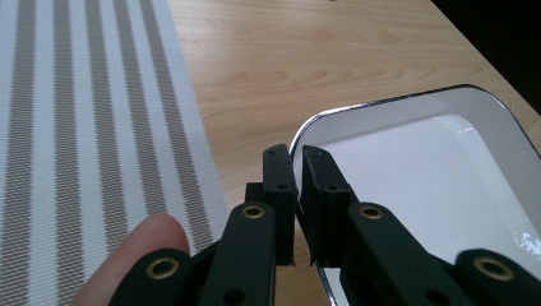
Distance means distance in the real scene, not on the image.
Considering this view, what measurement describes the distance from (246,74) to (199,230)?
0.15 meters

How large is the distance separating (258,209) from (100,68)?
201 millimetres

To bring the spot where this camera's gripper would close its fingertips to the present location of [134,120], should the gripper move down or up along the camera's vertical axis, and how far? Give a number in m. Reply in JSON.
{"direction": "up", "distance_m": 0.029}

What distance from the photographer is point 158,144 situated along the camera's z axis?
0.624 feet

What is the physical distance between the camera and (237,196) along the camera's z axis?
0.19 m

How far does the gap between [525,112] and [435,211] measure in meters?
0.39

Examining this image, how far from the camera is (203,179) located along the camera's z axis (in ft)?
0.61

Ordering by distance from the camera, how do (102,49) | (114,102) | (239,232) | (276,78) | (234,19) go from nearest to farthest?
(239,232), (114,102), (102,49), (276,78), (234,19)

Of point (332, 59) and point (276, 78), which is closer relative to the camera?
point (276, 78)

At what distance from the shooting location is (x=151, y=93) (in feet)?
0.69

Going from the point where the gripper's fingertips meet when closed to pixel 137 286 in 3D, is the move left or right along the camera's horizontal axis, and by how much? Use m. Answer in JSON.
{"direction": "left", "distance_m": 0.035}

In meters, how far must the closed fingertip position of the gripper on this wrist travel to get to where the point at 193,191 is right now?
0.09

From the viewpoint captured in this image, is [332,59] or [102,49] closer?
[102,49]

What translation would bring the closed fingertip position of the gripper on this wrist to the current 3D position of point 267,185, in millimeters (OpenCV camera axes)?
(-11, 3, -32)

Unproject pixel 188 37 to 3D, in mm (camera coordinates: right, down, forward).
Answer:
(-75, -107, 255)

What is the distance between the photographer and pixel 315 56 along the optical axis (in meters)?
0.30

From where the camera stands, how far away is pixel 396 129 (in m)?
0.16

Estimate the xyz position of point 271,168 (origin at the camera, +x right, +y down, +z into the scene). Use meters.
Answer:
(0.001, 0.005, 0.089)

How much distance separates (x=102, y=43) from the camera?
0.22 m

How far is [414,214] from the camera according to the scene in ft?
0.46

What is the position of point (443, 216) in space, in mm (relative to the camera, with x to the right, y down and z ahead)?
(92, 34, 144)

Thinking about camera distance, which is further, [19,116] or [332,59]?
[332,59]

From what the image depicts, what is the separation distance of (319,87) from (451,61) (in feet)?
0.87

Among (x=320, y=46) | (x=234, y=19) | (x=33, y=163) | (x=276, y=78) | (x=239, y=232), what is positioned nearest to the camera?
(x=239, y=232)

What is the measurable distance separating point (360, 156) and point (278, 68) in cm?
16.3

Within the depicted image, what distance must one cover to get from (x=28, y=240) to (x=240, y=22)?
0.843ft

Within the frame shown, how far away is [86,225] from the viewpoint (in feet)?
0.50
